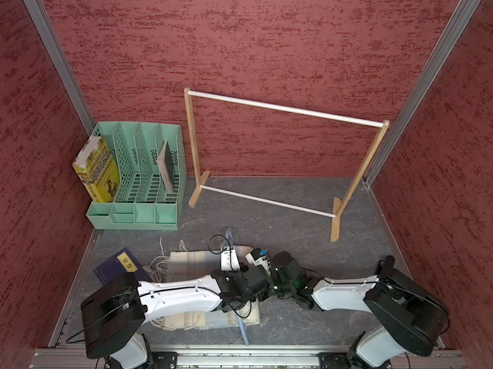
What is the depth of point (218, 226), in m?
1.06
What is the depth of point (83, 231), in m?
1.02
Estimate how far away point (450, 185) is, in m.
0.81
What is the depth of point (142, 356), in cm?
61.7
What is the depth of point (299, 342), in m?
0.80
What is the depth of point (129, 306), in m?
0.48
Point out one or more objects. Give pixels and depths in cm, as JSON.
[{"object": "wooden clothes rack", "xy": [201, 176], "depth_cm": 122.5}, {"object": "yellow book", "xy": [95, 165], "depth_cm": 95.7}, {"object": "green plastic file organizer", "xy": [141, 205], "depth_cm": 102.1}, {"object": "dark thin book in organizer", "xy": [165, 162], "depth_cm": 102.8}]
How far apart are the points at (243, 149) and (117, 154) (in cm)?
51.6
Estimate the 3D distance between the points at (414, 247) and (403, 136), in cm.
42.7
